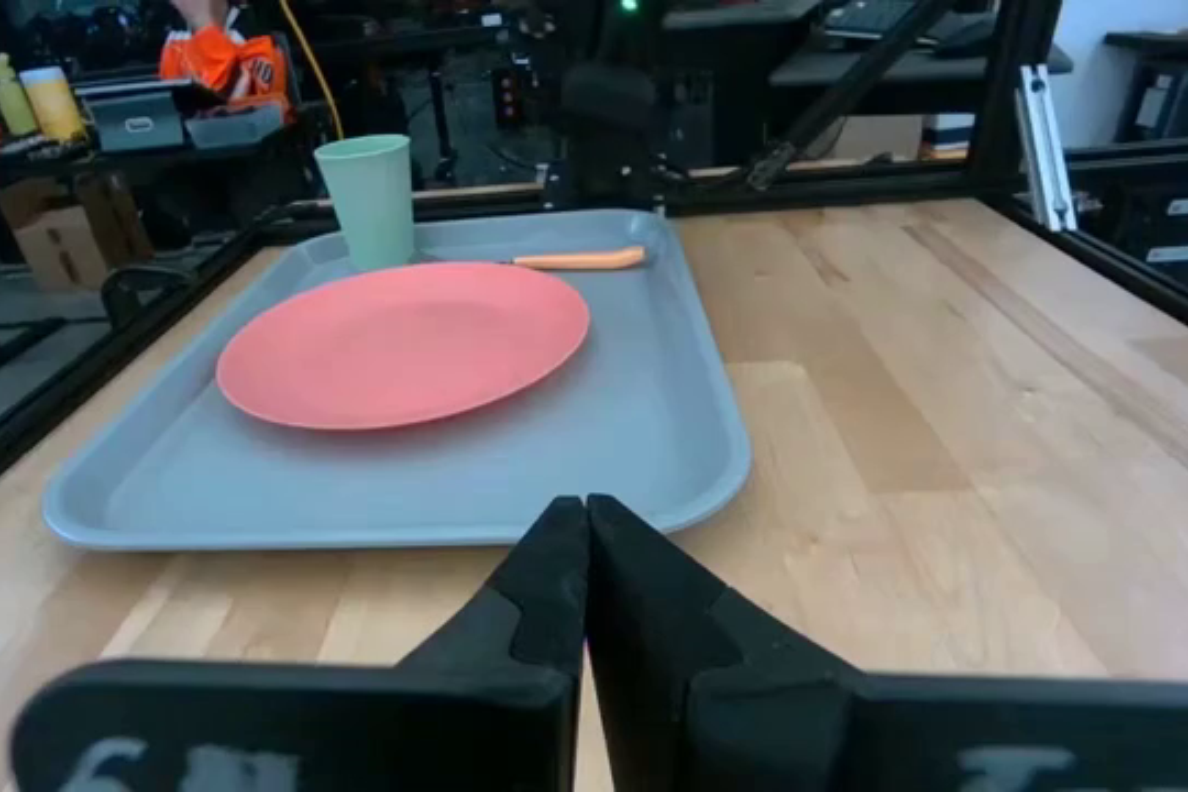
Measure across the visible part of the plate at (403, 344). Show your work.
Actual span ≈ 23.9 cm
Edge pixels: (216, 377), (587, 315)
Span in pixels = √((587 − 216)² + (377 − 315)²) = 376 px
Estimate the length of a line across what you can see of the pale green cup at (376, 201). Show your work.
Actual span ≈ 6.6 cm
Edge pixels: (333, 204), (410, 200)
Span in pixels = √((410 − 333)² + (204 − 200)²) = 77 px
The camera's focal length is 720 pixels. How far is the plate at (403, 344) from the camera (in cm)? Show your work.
Depth = focal length × actual span ÷ span in pixels = 720 × 23.9 ÷ 376 = 45.8 cm
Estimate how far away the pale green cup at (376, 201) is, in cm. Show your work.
Depth = focal length × actual span ÷ span in pixels = 720 × 6.6 ÷ 77 = 61.7 cm
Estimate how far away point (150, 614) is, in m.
0.31
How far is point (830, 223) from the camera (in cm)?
65.4
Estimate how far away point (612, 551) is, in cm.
8.5
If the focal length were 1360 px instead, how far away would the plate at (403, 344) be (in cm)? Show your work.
Depth = focal length × actual span ÷ span in pixels = 1360 × 23.9 ÷ 376 = 86.4 cm
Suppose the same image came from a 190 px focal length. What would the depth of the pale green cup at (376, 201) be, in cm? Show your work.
Depth = focal length × actual span ÷ span in pixels = 190 × 6.6 ÷ 77 = 16.3 cm
